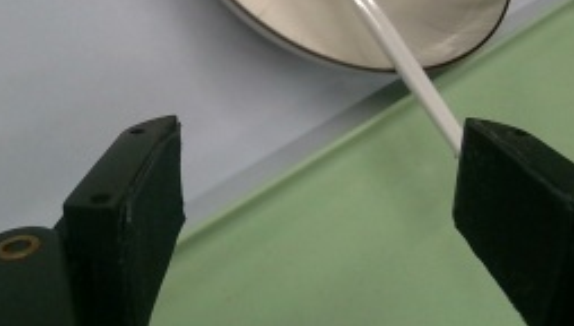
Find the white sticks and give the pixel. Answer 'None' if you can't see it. x=380, y=14
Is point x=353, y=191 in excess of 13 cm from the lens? Yes
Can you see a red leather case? No
